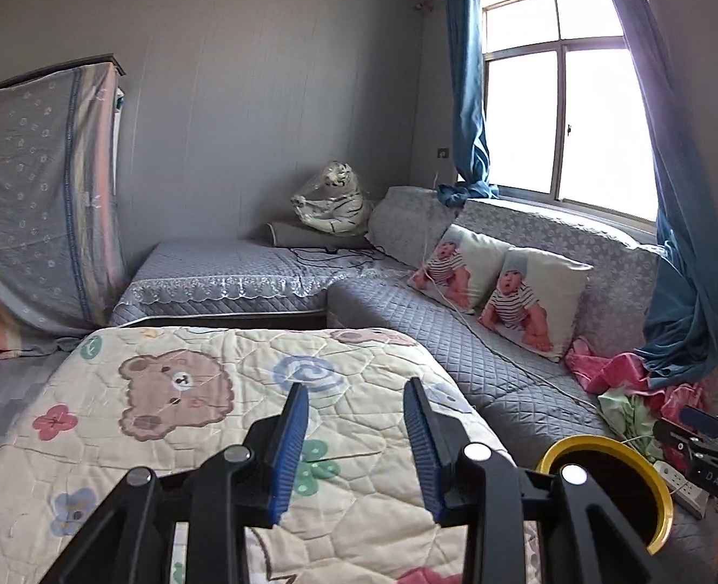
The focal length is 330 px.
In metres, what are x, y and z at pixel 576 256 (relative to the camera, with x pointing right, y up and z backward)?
(0.871, 0.153, -1.122)

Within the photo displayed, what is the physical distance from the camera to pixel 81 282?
1383 mm

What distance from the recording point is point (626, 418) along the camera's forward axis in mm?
572

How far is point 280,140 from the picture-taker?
216.1cm

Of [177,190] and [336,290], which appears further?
[177,190]

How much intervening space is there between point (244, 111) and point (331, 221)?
1.022 metres

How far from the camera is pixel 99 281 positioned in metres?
1.439

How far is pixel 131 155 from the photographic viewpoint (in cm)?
171.8

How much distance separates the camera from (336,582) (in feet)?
0.676

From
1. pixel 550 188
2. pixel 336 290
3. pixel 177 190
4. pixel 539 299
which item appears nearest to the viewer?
pixel 539 299

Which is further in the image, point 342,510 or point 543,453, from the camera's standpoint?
point 543,453

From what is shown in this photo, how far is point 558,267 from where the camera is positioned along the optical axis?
1044mm

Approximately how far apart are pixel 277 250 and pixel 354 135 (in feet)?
3.713

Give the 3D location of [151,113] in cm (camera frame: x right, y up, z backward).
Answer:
(-138.6, 122.4, -168.6)

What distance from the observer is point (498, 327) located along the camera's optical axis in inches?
45.48

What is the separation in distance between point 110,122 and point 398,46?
7.423 feet

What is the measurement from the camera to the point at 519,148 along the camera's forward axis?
183.1 centimetres

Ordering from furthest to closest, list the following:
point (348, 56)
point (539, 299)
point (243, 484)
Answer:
point (348, 56) → point (539, 299) → point (243, 484)

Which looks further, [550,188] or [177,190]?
[177,190]

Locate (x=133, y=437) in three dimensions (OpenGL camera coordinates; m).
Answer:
(-0.290, -0.183, -0.325)

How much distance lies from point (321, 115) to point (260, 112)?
45.3 cm

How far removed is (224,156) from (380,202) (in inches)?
46.48

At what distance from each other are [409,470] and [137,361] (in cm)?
48.0
